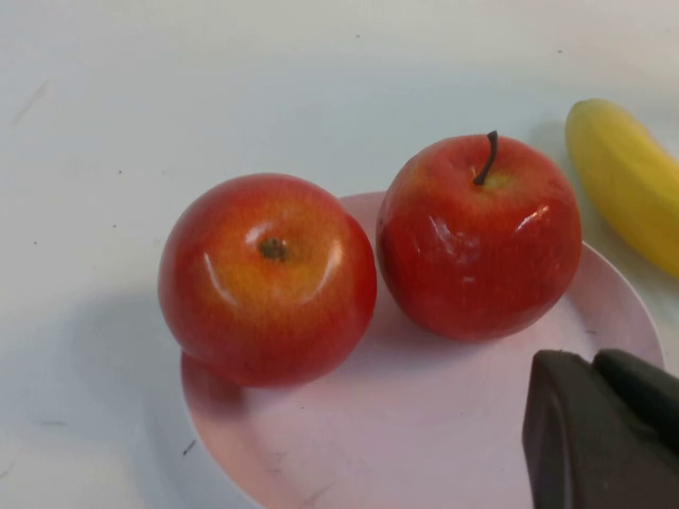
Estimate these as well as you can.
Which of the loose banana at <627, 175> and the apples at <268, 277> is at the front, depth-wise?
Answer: The apples.
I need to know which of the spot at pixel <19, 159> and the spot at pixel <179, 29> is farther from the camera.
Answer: The spot at pixel <179, 29>.
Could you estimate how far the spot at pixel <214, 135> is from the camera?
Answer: ~0.303 meters.
